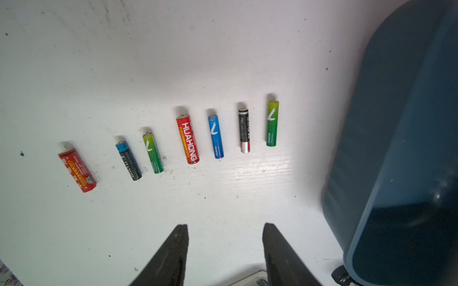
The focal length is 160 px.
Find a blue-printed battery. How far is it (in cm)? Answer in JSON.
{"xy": [213, 123], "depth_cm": 15.7}
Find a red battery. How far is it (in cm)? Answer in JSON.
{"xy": [75, 166], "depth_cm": 17.3}
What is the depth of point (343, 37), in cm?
13.9
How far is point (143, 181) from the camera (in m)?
0.192
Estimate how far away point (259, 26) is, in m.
0.137
